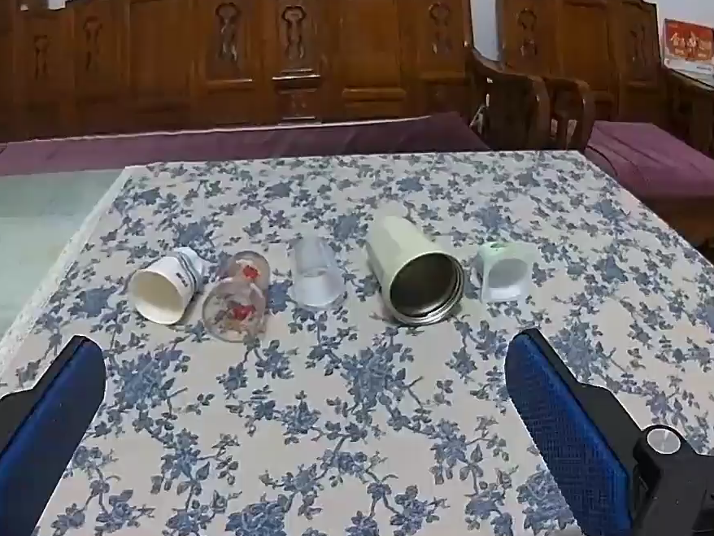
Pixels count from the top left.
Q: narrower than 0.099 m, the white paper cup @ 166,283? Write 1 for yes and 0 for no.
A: 1
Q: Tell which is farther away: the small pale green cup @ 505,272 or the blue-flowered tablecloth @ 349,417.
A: The small pale green cup.
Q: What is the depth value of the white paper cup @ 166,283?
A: Approximately 53.4 cm.
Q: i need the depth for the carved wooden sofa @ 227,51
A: Approximately 158.9 cm.
